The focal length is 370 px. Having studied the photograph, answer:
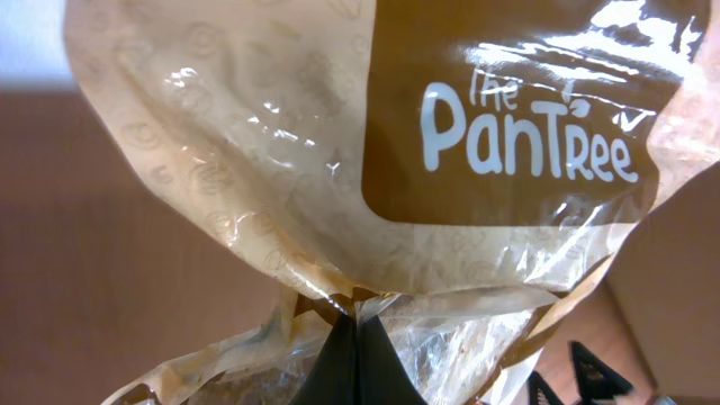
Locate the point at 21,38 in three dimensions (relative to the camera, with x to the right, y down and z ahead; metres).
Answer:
(-0.356, -0.173, 0.380)

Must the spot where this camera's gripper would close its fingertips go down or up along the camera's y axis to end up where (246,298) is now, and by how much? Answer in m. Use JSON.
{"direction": "down", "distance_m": 0.090}

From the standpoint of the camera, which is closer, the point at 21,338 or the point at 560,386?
the point at 21,338

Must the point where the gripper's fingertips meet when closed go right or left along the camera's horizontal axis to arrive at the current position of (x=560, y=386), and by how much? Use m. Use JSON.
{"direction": "right", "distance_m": 0.384}

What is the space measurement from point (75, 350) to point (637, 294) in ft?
3.627

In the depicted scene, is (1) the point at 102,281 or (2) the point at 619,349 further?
(2) the point at 619,349

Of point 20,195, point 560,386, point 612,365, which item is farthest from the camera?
point 612,365

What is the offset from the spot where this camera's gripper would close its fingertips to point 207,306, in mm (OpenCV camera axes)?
(-188, 93, 353)

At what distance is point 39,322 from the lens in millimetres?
368

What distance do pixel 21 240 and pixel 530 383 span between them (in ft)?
1.972

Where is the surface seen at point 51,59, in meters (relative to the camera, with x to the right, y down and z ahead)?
(-0.354, -0.165, 0.413)

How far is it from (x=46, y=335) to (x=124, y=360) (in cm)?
7.6

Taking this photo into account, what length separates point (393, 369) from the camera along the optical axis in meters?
0.065

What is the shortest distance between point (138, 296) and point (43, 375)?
104mm

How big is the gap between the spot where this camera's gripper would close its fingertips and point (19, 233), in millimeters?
465

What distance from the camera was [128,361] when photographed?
1.280ft

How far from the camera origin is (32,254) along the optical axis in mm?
384

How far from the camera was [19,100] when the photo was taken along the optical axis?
43.1 centimetres

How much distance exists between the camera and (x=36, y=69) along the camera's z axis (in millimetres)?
420

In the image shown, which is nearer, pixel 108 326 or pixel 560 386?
pixel 108 326

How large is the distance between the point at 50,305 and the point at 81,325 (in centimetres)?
3.7

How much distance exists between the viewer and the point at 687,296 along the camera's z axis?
2.673 feet

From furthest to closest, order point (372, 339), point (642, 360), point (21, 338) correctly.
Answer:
point (642, 360) > point (21, 338) > point (372, 339)

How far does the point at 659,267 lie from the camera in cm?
85.3

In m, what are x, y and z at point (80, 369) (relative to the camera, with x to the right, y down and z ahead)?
(-0.287, 0.170, 0.369)

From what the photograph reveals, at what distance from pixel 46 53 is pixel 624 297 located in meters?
1.204

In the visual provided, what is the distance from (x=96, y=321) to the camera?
389mm
